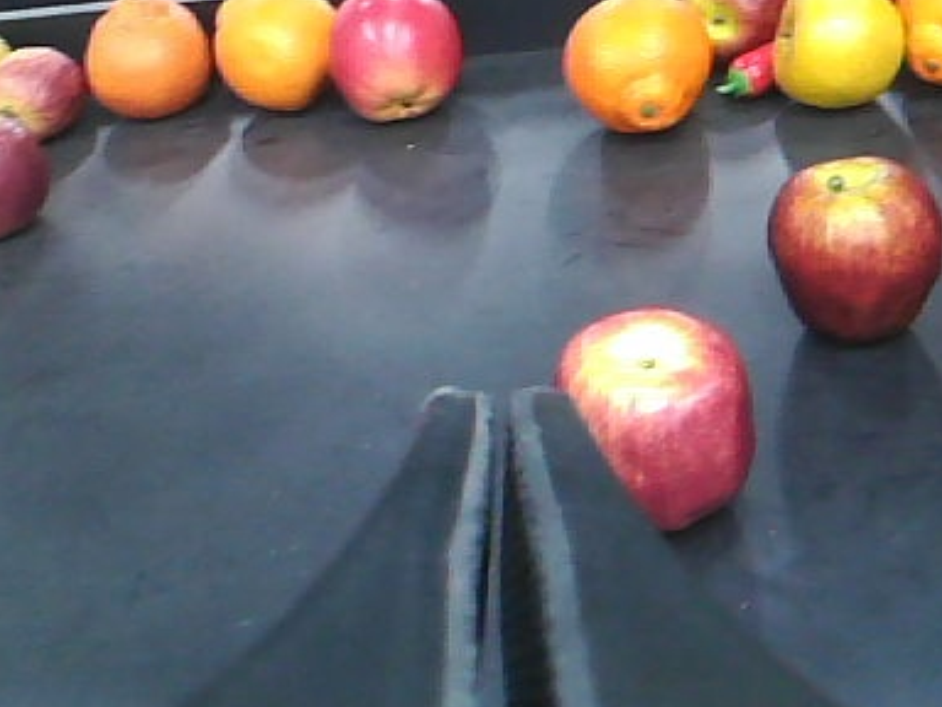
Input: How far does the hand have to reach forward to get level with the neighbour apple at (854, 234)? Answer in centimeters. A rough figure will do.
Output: That'd be 38 cm.
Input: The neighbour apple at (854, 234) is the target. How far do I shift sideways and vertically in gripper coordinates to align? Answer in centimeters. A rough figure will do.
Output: The in-plane displacement from the gripper axis to the neighbour apple at (854, 234) amounts to 16 cm right and 14 cm down.
